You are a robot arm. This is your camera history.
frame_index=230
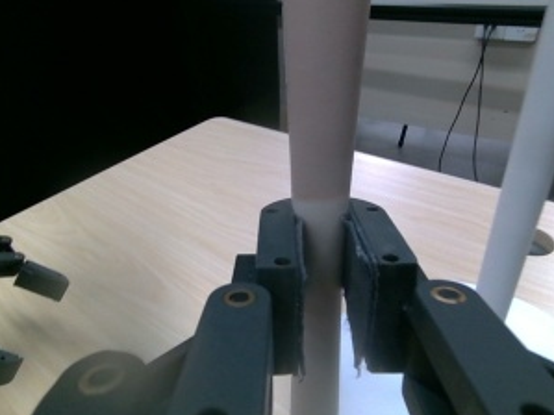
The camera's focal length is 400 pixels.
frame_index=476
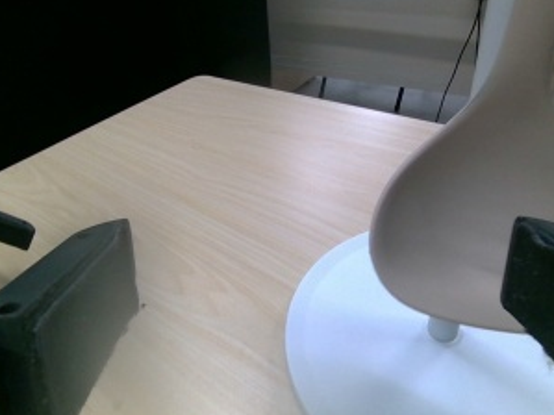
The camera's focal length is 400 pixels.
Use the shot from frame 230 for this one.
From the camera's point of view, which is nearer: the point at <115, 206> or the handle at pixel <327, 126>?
the handle at pixel <327, 126>

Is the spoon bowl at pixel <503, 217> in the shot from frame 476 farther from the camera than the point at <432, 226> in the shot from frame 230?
no

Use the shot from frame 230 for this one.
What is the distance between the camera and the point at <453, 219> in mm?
448 mm

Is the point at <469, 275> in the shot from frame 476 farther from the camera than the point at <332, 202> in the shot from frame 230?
yes

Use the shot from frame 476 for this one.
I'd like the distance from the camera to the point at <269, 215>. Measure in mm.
398 mm

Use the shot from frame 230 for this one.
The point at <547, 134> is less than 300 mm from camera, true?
yes

